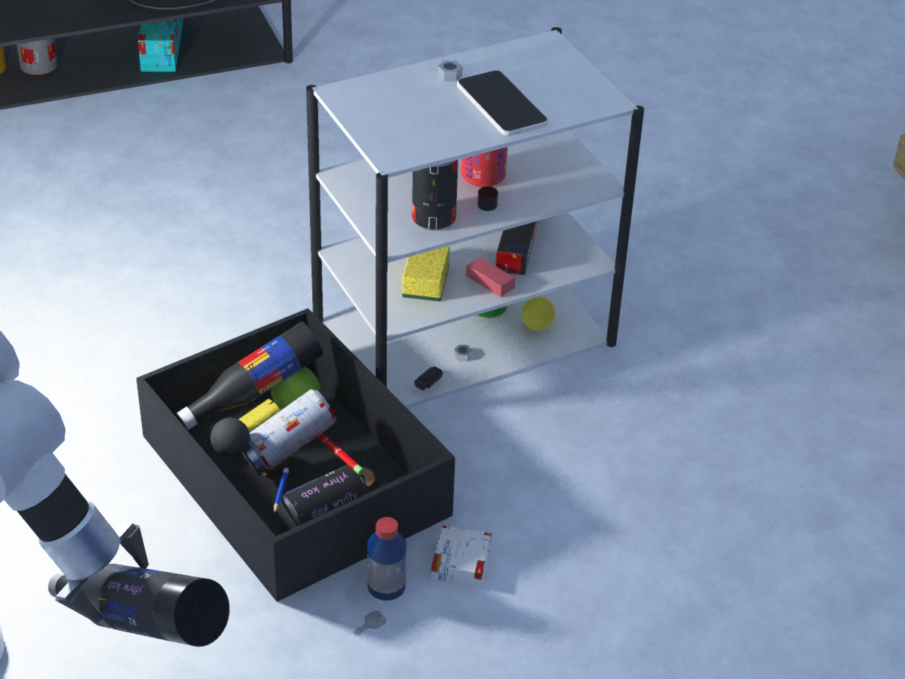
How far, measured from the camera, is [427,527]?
2.524 meters

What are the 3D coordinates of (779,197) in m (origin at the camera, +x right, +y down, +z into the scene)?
(0.602, -0.262, 3.184)

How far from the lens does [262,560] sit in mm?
2395

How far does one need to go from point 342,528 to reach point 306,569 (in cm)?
7.7

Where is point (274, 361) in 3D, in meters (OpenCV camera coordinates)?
(-0.263, 0.033, 2.565)

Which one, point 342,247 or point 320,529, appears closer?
point 320,529

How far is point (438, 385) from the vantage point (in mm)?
2752

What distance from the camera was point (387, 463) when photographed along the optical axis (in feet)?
8.594

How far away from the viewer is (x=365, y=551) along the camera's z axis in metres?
2.466

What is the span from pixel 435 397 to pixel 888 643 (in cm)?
79.0

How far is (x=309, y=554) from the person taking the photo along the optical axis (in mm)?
2393

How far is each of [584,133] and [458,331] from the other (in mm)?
656

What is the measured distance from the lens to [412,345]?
2823 millimetres

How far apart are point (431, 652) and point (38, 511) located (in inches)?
25.40

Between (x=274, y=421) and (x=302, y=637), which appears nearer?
(x=302, y=637)

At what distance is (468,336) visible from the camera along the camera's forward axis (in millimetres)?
2846

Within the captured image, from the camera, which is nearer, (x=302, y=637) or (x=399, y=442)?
(x=302, y=637)
